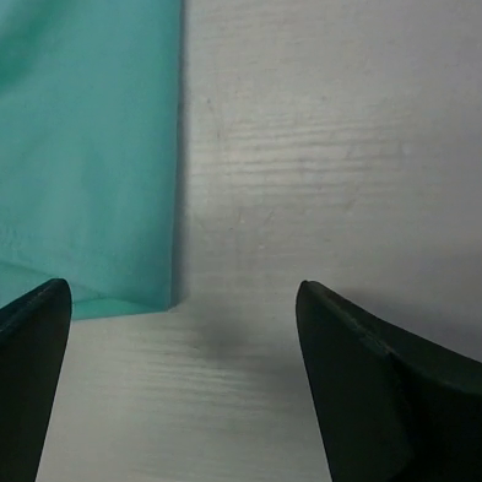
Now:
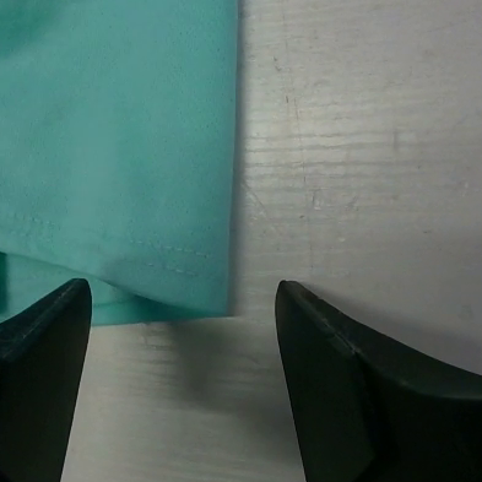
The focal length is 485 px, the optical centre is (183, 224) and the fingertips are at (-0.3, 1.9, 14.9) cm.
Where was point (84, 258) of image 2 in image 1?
[55, 264]
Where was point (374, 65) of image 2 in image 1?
[285, 107]
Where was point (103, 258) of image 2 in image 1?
[71, 263]
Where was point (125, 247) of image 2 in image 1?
[88, 254]
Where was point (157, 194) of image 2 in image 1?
[114, 211]
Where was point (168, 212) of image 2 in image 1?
[123, 226]
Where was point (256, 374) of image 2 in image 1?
[197, 358]
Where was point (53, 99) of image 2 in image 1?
[30, 133]
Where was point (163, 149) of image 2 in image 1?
[119, 173]
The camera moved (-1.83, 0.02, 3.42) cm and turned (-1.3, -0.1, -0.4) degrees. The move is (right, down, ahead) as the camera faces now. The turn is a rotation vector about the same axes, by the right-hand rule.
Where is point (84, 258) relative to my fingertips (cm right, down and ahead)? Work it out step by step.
In image 1: (55, 264)
Lens distortion: small
Corrected for the turn = (55, 264) rotated by (1.3, 0.1, 0.4) degrees = (56, 252)
Parallax in x = 56 − 84 = -28 px
Pixels from centre = 56 − 183 = -127 px
Depth = (focal length × move right − pixels from centre × move ahead) / parallax = (485 × (-1.83) − (-127) × 3.42) / (-28) = (-887.55 − (-434.34)) / (-28) = -453.21 / (-28) = 16.2 cm
Right of the camera = (x − centre x) × depth / focal length = (84 − 183) × 16.2 / 485 = -3.3 cm
Down from the camera = (y − centre y) × depth / focal length = (258 − 224) × 16.2 / 485 = 1.1 cm
From the fingertips = (right, down, depth) − fingertips = (-3.3, 1.1, 16.2) − (-0.3, 1.9, 14.9) = (-3.0, -0.8, 1.3) cm
If I closed now, would that point be between the fingertips? maybe
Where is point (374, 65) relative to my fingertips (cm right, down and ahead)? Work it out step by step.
In image 1: (285, 107)
Lens distortion: small
Corrected for the turn = (285, 107) rotated by (1.3, 0.1, 0.4) degrees = (287, 96)
Parallax in x = 287 − 374 = -87 px
Pixels from centre = 287 − 183 = 104 px
Depth = (focal length × move right − pixels from centre × move ahead) / parallax = (485 × (-1.83) − 104 × 3.42) / (-87) = (-887.55 − 355.68) / (-87) = -1243.23 / (-87) = 14.3 cm
Right of the camera = (x − centre x) × depth / focal length = (374 − 183) × 14.3 / 485 = 5.6 cm
Down from the camera = (y − centre y) × depth / focal length = (65 − 224) × 14.3 / 485 = -4.7 cm
From the fingertips = (right, down, depth) − fingertips = (5.6, -4.7, 14.3) − (-0.3, 1.9, 14.9) = (5.9, -6.6, -0.6) cm
If I closed now, would that point be between the fingertips? no
